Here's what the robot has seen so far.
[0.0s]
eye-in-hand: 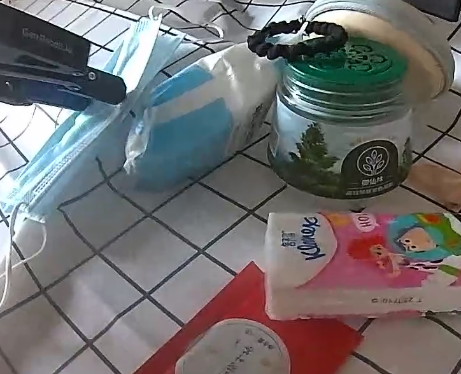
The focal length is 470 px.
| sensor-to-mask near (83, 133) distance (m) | 0.282 |
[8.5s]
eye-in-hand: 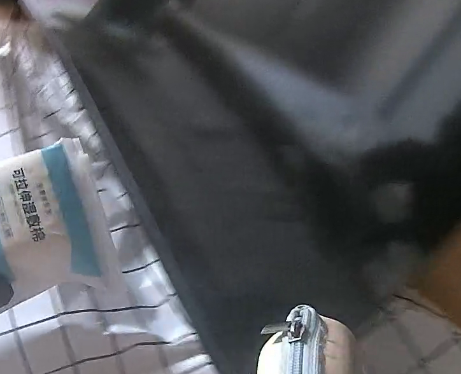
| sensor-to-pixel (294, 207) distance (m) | 0.255 |
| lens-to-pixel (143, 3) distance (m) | 0.380 |
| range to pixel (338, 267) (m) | 0.233 |
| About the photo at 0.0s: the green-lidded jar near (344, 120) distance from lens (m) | 0.224 |
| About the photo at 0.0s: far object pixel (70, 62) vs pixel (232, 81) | pixel (232, 81) |
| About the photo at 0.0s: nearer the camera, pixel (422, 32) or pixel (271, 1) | pixel (422, 32) |
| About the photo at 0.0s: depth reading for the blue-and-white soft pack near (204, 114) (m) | 0.251 |
